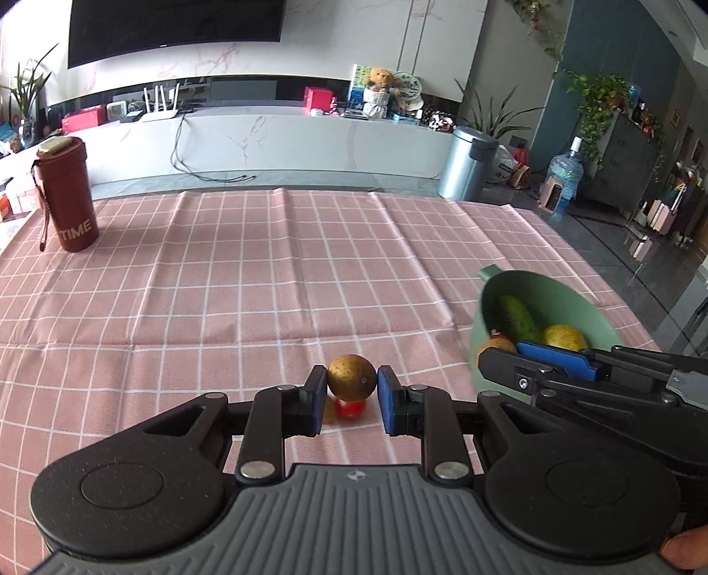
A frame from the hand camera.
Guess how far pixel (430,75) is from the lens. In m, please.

1.680 m or so.

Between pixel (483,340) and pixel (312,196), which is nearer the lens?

Pixel (483,340) is closer to the camera.

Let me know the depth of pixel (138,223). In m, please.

I'd say 0.428 m.

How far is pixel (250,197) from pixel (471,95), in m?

My estimate is 1.976 m.

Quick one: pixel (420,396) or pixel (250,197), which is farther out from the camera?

The farther one is pixel (250,197).

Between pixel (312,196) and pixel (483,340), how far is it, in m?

It's about 0.413 m.

